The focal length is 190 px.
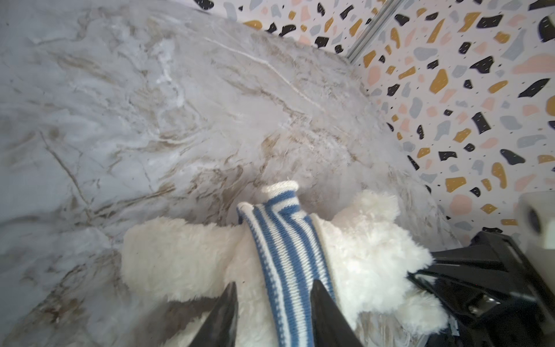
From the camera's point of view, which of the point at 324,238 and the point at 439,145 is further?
the point at 439,145

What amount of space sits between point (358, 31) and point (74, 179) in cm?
85.9

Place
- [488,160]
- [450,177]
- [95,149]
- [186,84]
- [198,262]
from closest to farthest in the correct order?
[198,262]
[95,149]
[186,84]
[488,160]
[450,177]

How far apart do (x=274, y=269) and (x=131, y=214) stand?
171 millimetres

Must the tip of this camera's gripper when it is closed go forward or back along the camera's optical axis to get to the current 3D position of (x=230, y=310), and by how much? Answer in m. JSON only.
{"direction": "back", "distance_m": 0.017}

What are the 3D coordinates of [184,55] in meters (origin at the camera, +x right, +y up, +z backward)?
(-0.157, 0.209, -0.344)

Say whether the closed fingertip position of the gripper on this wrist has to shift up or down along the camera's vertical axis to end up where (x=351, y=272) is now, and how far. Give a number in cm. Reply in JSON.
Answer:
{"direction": "down", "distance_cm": 2.5}

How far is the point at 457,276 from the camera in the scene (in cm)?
18.3

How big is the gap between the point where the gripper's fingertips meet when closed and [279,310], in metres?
0.057

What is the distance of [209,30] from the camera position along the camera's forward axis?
40.8cm

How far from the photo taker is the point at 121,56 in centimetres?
28.5

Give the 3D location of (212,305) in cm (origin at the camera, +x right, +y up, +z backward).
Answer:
(-6.7, -12.5, -21.3)

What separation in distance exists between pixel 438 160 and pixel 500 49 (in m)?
0.285

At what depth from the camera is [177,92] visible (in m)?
0.305

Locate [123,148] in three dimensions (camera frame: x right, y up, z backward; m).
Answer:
(-0.182, 0.039, -0.236)

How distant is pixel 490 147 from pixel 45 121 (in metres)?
0.903

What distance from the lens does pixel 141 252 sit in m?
0.166

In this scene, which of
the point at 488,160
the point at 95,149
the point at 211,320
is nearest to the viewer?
the point at 211,320

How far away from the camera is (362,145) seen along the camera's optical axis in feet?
1.667

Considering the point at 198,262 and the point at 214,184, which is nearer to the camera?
the point at 198,262

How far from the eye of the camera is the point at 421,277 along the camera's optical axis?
0.661 ft

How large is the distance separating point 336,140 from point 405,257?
0.312 meters

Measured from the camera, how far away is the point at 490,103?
1.722ft

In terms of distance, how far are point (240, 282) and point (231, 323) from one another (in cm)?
7.6

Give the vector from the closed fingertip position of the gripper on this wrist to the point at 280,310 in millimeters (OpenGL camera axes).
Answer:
(6, -35, -46)

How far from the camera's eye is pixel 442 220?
0.551 m
